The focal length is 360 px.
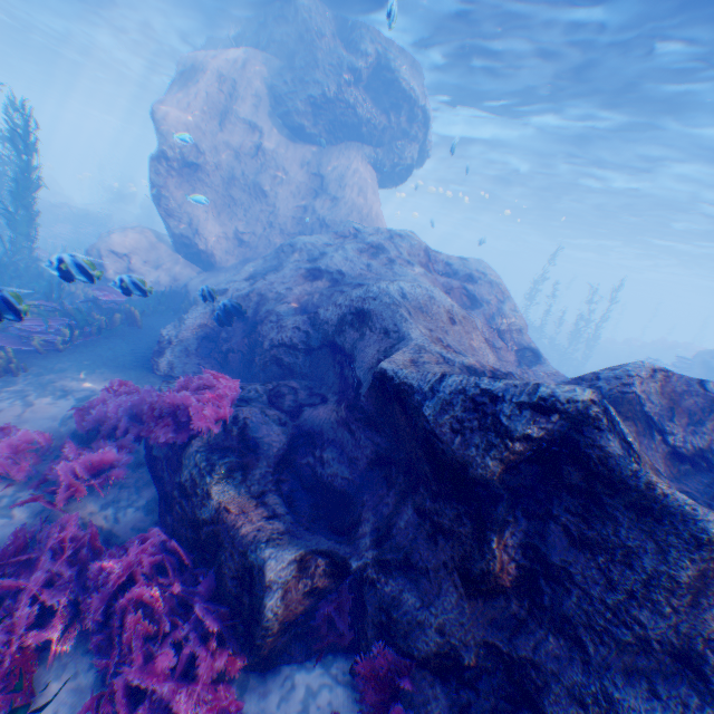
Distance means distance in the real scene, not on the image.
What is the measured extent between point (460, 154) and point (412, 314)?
24065 mm

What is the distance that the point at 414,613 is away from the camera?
3.48 m

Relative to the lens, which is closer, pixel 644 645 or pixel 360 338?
pixel 644 645

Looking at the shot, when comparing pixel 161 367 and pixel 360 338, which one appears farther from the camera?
pixel 161 367

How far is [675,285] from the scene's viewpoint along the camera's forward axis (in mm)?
56969

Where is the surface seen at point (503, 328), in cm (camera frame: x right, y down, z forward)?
(398, -77, 969)

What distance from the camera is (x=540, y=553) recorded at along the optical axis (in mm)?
3342

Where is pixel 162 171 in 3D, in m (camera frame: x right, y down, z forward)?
(-6.54, -6.24, 11.99)

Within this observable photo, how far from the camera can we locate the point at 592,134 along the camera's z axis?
17.2 metres

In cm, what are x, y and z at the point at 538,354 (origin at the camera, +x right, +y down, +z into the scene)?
(484, -7, 953)

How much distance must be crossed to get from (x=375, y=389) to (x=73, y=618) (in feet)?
13.7

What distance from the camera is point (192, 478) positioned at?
4508 mm

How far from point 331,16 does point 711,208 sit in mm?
24626

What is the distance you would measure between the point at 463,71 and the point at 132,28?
18.6 m

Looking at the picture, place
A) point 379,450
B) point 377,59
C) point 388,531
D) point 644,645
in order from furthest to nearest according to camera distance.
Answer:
point 377,59 → point 379,450 → point 388,531 → point 644,645

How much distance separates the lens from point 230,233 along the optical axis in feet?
44.2

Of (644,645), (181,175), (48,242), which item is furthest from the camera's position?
(48,242)

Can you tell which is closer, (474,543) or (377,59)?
(474,543)

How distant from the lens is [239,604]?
392 cm

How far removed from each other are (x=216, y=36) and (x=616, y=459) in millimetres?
24365

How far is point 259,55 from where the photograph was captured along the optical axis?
45.8 ft

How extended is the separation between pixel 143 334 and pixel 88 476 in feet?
18.0

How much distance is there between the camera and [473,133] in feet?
68.5
